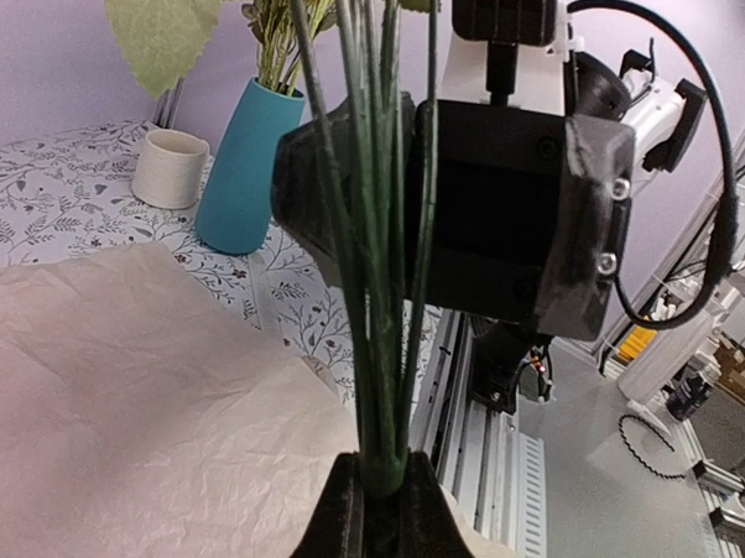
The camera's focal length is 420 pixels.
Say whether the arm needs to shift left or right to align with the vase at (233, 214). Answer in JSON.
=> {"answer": "left"}
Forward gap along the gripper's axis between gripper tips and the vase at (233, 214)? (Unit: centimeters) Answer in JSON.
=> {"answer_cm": 39.6}
